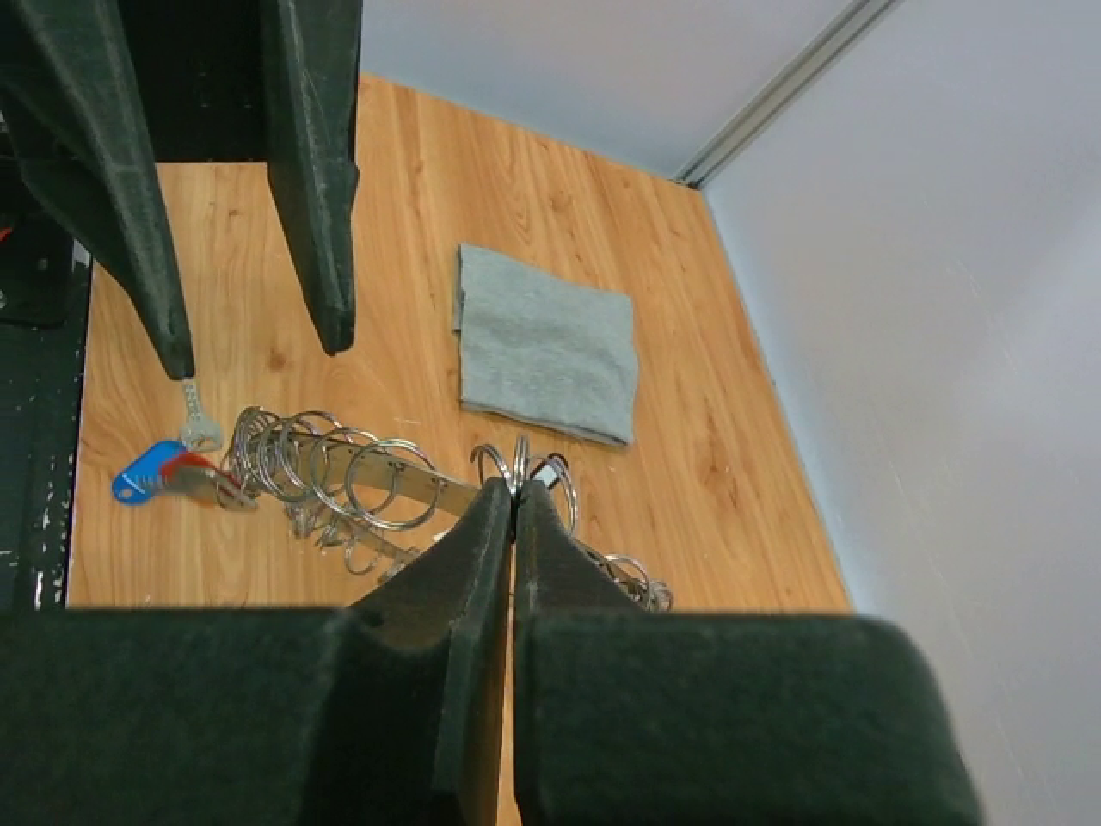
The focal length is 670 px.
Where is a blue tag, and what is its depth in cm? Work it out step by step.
Position in the image: (135, 486)
Opposite edges: (119, 501), (177, 443)
Apparent size = √((177 - 119)² + (501 - 443)²) = 82 px
Physical size ≈ 4.6 cm
Depth = focal length × physical size / apparent size = 670 × 4.6 / 82 = 37.6 cm
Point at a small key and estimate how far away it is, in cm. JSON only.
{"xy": [200, 434], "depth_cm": 42.7}
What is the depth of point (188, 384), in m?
0.437
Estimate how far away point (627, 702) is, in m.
0.031
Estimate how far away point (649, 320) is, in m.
0.750
